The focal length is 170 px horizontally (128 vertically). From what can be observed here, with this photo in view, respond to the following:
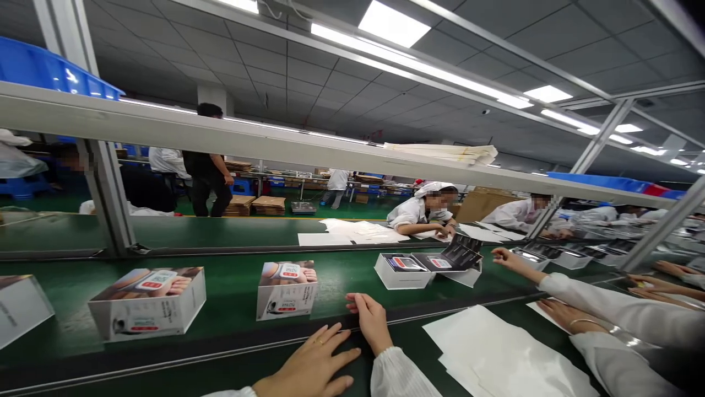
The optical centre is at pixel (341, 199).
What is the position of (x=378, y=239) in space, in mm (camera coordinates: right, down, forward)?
(190, 271, 882)

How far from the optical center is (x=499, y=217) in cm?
164.3

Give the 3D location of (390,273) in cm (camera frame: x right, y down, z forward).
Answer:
(15.4, 30.5, 53.9)

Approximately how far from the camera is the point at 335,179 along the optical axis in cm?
351.4

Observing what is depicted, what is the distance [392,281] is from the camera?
0.533 meters

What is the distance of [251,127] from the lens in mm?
227

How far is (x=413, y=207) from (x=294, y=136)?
1087 mm

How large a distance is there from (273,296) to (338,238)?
1.564 feet

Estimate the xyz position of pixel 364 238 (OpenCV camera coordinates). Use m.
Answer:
(0.114, 0.260, 0.865)

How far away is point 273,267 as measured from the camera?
1.347 ft

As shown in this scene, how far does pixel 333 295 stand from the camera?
0.494 meters

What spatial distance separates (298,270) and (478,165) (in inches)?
19.68

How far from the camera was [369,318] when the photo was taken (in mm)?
360

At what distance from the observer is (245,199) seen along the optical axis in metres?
2.796

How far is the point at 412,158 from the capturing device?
298 mm
